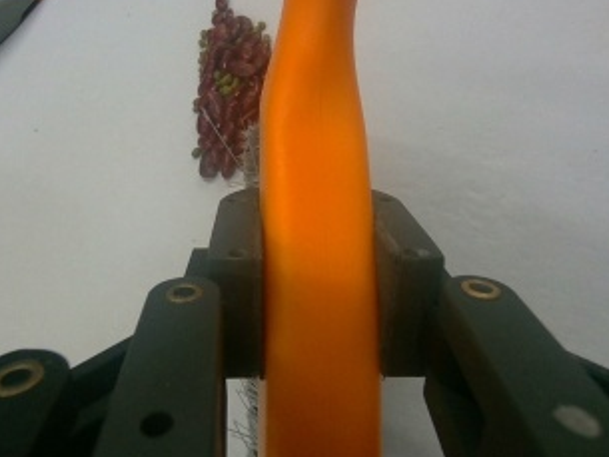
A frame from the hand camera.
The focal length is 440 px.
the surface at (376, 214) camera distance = 9.2 cm
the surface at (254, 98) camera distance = 22.1 cm
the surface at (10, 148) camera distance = 26.9 cm
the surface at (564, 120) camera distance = 17.5 cm
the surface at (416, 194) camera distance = 17.9 cm
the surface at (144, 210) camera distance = 21.5 cm
